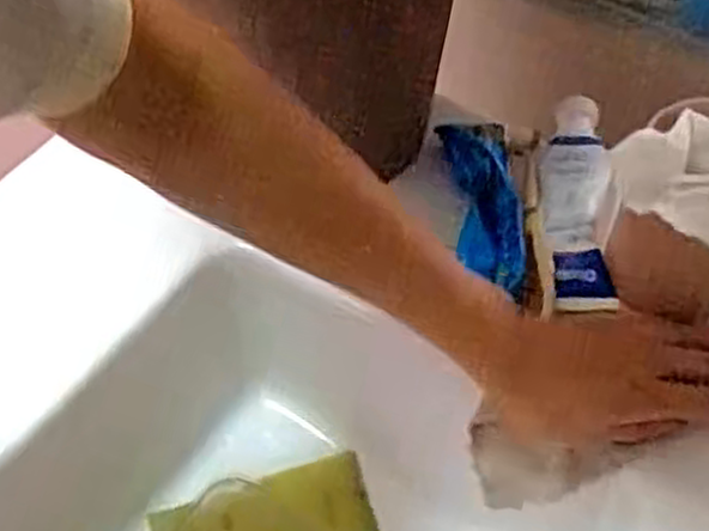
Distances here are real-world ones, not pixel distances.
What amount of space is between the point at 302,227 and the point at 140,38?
0.109m

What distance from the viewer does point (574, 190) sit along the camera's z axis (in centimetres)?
61.2

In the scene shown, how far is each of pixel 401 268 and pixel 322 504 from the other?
0.900 ft

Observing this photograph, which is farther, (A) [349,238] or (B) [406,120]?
(B) [406,120]

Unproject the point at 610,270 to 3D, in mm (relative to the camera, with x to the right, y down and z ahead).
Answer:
(156, 3, 565)

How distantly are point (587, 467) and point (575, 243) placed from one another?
0.139 meters

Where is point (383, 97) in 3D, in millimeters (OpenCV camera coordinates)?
(17, -97, 529)

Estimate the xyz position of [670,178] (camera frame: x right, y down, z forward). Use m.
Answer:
(0.162, -0.045, 0.476)

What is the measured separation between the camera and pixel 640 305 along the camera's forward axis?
559 mm

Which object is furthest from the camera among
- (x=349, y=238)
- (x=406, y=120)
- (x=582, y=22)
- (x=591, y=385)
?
(x=582, y=22)

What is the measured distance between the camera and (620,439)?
50.6cm

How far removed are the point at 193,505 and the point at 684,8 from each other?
53.0 cm

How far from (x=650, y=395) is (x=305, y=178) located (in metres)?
0.231

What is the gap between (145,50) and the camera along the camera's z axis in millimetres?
362

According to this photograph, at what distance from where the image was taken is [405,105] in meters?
0.529

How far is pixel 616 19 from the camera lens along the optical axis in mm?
760

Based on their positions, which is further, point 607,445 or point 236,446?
point 236,446

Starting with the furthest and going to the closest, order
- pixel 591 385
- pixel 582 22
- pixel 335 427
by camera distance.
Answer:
1. pixel 582 22
2. pixel 335 427
3. pixel 591 385

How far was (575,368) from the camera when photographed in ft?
1.565

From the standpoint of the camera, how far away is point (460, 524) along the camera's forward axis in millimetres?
629

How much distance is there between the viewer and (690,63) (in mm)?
754

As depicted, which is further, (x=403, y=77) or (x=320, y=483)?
(x=320, y=483)

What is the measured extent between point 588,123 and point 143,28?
370mm
